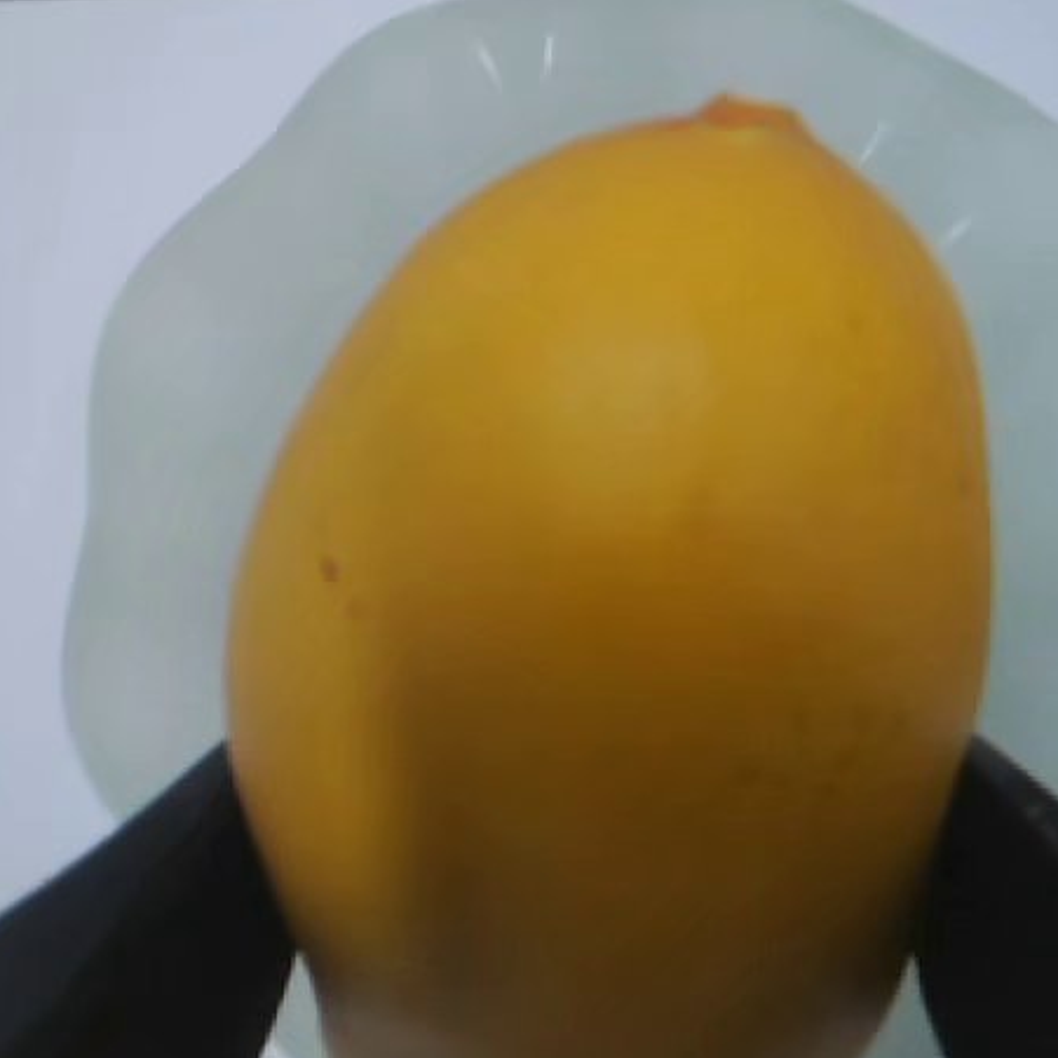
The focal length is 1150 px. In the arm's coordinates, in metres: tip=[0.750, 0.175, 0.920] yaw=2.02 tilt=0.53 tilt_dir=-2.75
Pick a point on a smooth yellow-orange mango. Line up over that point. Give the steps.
Smooth yellow-orange mango: pixel (611, 639)
Where the gripper would land: (603, 845)
Error right in the picture ≈ -0.002 m
Error up in the picture ≈ 0.019 m
Picture right, in the arm's axes = (cos(yaw), sin(yaw)) = (cos(2.02), sin(2.02)) = (-0.434, 0.901)
Picture up, in the arm's axes = (-sin(yaw), cos(yaw)) = (-0.901, -0.434)
Move = error right · picture right + error up · picture up = -0.002 · (-0.434, 0.901) + 0.019 · (-0.901, -0.434) = (-0.016, -0.010) m
Target = tip + move = (0.750, 0.175) + (-0.016, -0.010) = (0.734, 0.165) m
Distance to move = √((-0.016)² + (-0.010)²) = 0.019 m
Lined up already (within 0.02 m)? 0.019 < 0.02, so yes
